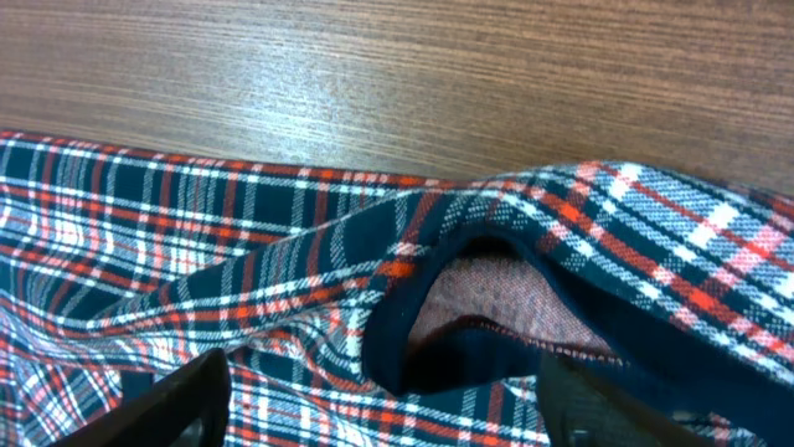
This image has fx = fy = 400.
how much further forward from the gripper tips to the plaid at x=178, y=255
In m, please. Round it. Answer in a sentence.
The plaid at x=178, y=255 lies ahead of the gripper tips, along the gripper axis, by 0.12 m.

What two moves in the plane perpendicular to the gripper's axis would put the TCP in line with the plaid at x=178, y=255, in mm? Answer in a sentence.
Move the gripper 117 mm to the left and 35 mm down.

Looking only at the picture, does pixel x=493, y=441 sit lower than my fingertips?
Yes.

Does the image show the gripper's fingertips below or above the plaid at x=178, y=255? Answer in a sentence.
In the image, the gripper's fingertips are below the plaid at x=178, y=255.

